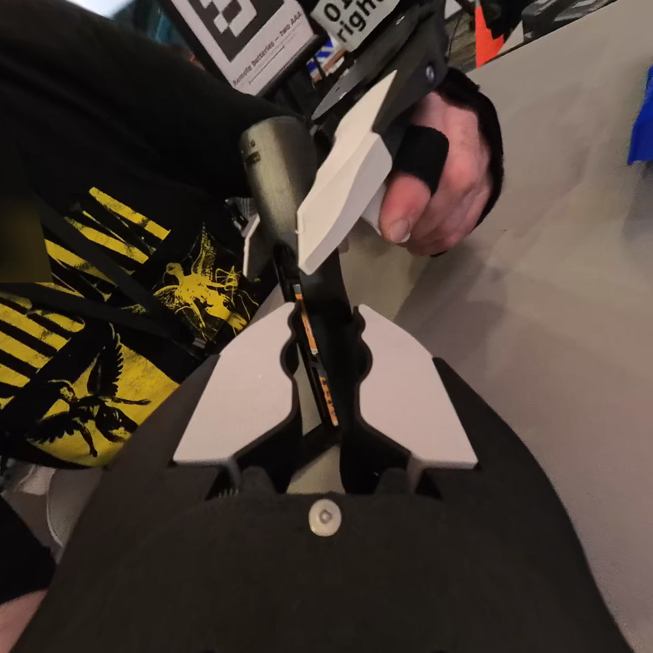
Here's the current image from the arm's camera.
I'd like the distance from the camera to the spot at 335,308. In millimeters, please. About 131 mm
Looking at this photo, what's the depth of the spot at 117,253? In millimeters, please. About 280 mm
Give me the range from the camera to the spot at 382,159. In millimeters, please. About 105 mm
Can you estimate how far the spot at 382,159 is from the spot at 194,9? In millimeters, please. About 702 mm
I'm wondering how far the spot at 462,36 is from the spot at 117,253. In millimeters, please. About 4456 mm
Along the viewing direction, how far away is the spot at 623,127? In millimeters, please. About 207 mm
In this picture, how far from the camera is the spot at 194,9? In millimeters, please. About 502 mm
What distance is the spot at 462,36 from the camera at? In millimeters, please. About 2996 mm
